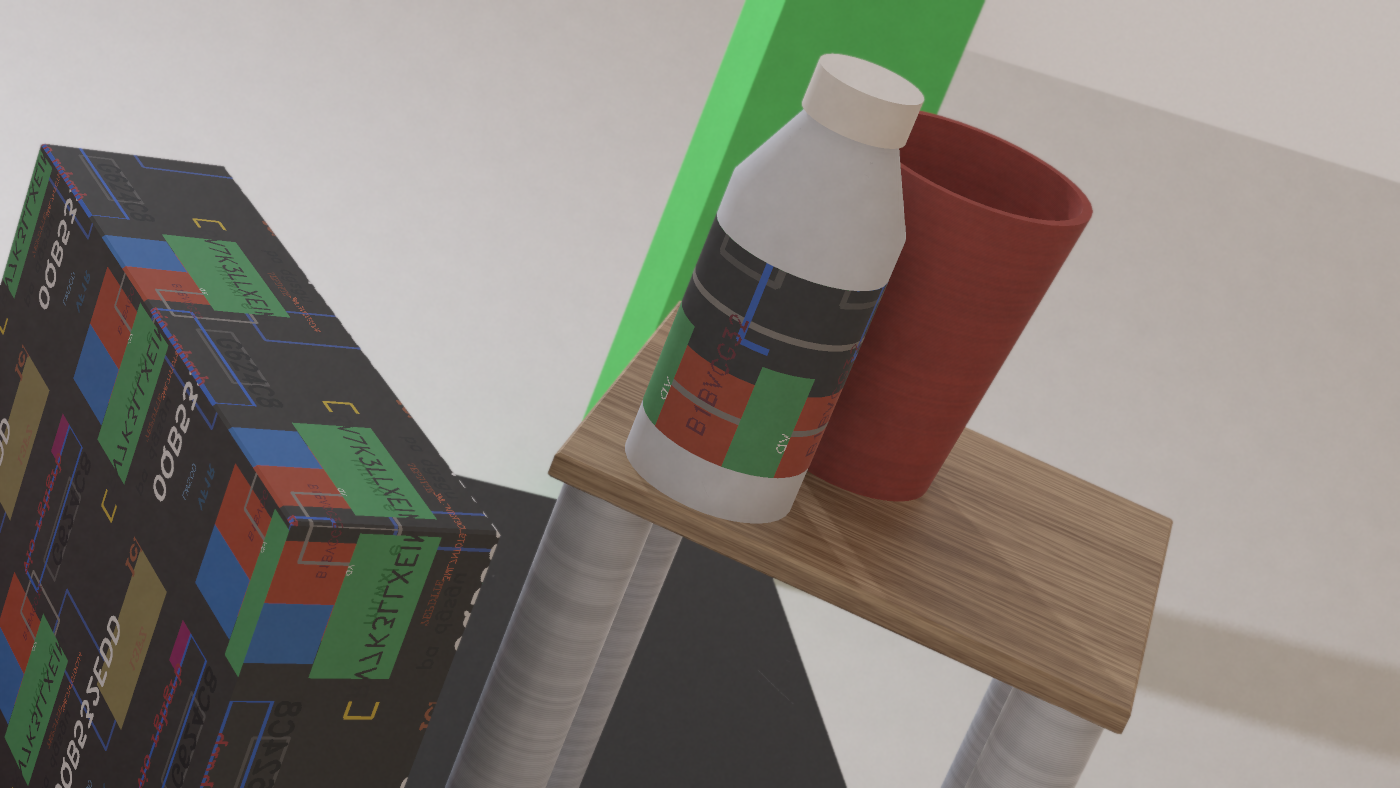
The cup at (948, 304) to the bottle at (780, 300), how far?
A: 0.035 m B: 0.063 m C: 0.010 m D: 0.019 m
B: 0.063 m

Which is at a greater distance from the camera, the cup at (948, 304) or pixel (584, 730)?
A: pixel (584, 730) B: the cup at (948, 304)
A: pixel (584, 730)

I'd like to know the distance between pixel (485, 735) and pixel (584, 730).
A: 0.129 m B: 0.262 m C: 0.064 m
A: 0.129 m

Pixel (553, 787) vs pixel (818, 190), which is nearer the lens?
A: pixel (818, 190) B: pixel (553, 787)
A: pixel (818, 190)

